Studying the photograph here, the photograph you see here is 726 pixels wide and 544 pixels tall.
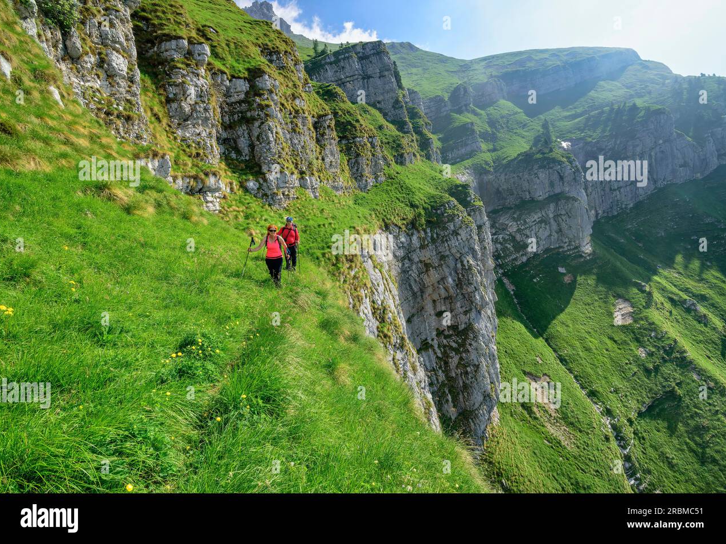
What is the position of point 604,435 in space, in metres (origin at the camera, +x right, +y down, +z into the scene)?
(46.93, 31.71, 54.71)

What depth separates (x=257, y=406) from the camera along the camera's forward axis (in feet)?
15.1

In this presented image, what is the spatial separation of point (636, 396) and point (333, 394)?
285 ft

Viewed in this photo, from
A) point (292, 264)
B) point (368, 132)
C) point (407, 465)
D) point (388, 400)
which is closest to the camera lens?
point (407, 465)

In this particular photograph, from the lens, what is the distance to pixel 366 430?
587 cm

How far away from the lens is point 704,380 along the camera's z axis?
212 feet

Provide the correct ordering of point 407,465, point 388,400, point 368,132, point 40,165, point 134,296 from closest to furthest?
point 407,465 < point 134,296 < point 388,400 < point 40,165 < point 368,132

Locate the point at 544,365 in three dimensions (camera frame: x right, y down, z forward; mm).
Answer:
(40833, 21114, 63433)

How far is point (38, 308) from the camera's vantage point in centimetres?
491

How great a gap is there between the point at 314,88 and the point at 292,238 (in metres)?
51.7

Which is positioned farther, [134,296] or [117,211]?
[117,211]

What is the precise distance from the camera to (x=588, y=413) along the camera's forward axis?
56.6 meters

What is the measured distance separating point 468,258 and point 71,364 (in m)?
50.9

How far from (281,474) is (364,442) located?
2.00 meters

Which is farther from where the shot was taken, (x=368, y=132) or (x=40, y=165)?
(x=368, y=132)

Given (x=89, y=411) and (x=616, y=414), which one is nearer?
(x=89, y=411)

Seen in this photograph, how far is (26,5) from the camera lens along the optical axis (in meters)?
14.2

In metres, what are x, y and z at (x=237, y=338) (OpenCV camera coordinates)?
(-2.99, 1.59, 6.66)

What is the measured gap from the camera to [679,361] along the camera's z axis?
67263 millimetres

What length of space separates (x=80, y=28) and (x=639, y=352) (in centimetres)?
10579

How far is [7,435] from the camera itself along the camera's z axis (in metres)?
2.52

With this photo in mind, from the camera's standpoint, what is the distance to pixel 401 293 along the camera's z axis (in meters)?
43.3
